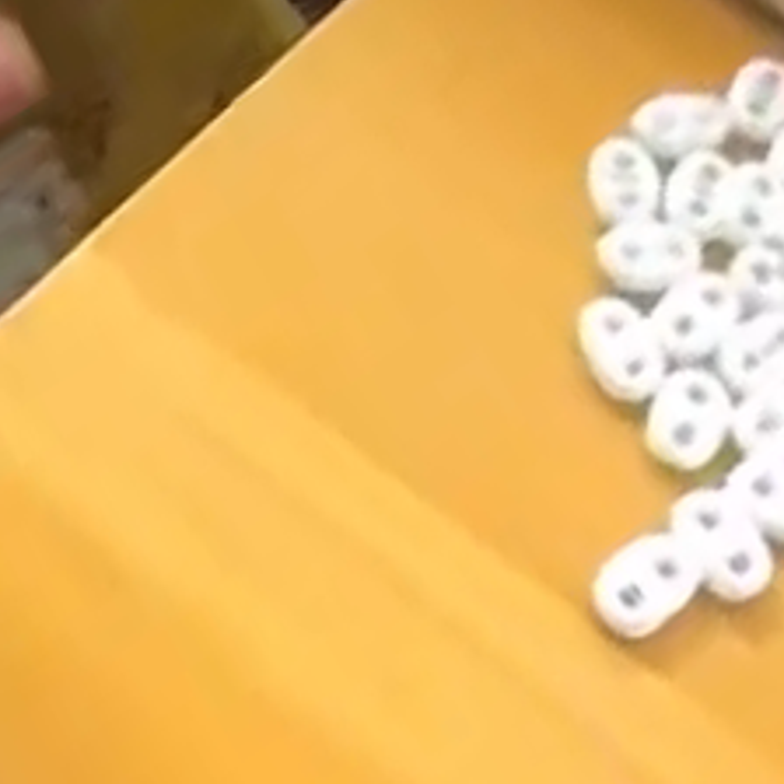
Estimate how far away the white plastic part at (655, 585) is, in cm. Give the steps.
Edge pixels: (688, 539), (603, 625)
Physical span ≈ 2.4 cm
Span in pixels = √((688 - 603)² + (625 - 539)²) = 121 px
Focal length ≈ 1950 px
Depth = focal length × physical span / span in pixels = 1950 × 2.4 / 121 = 38.7 cm
